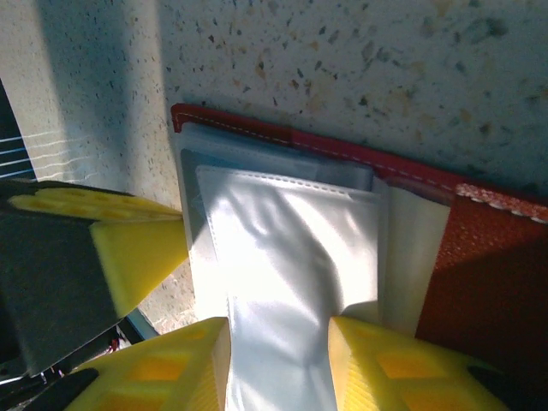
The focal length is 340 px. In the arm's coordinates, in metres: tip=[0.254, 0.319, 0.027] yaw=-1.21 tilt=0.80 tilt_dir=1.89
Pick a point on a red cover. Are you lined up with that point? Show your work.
Red cover: at (488, 258)
Spot straight below the gripper: (302, 317)
Gap right in the image ~ 0.040 m
Gap up in the image ~ 0.037 m
Image right, in the arm's axes = (cos(yaw), sin(yaw)) = (cos(-1.21), sin(-1.21)) = (0.353, -0.936)
Image up, in the arm's axes = (-sin(yaw), cos(yaw)) = (0.936, 0.353)
Move = gap right * image right + gap up * image up = 0.040 * (0.353, -0.936) + 0.037 * (0.936, 0.353) = (0.049, -0.024) m
New position = tip + move = (0.254, 0.319) + (0.049, -0.024) = (0.303, 0.295) m
Length of the move = sqrt(0.049**2 + (-0.024)**2) = 0.055 m
Lined up (within 0.02 m)? 0.055 >= 0.02, so no
